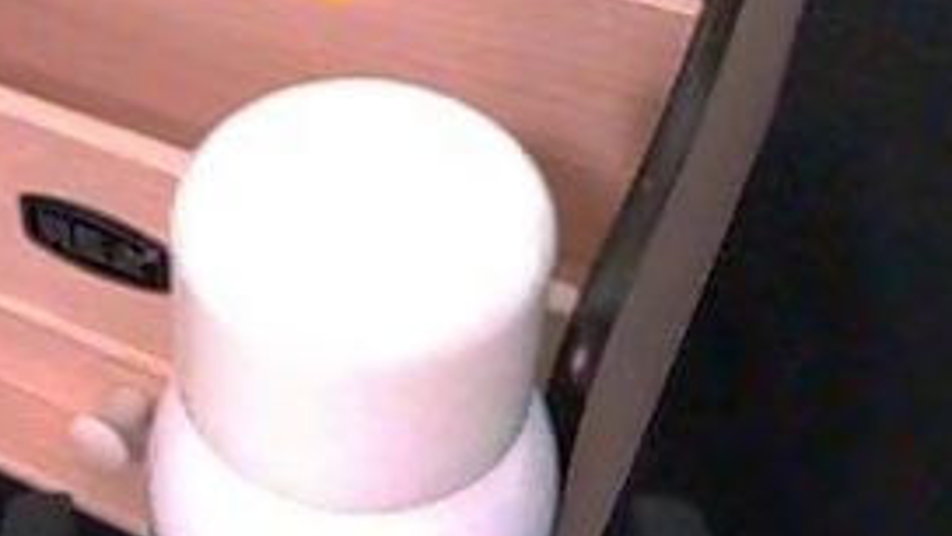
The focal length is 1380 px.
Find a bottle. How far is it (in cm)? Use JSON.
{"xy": [355, 474], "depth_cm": 12.4}
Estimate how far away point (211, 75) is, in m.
0.277
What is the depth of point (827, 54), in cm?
38.8
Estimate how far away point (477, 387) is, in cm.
12.0
